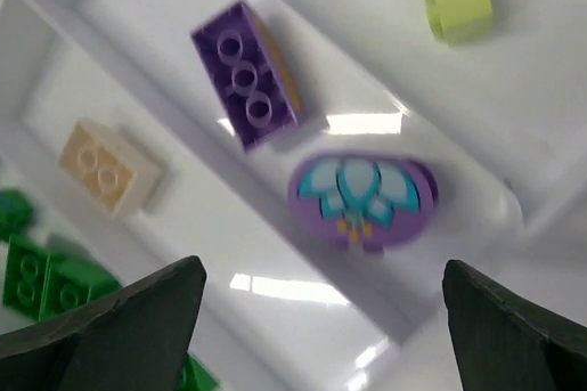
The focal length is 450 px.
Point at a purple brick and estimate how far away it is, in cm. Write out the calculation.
Pixel: (255, 88)
Edges: (221, 13), (275, 132)
Size in the image = √((275 - 221)² + (132 - 13)²) = 131 px
True size ≈ 6.0 cm
Depth = focal length · true size / size in the image = 450 · 6.0 / 131 = 20.6 cm
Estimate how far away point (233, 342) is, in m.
0.25
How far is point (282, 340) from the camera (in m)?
0.25
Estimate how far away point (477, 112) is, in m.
0.20
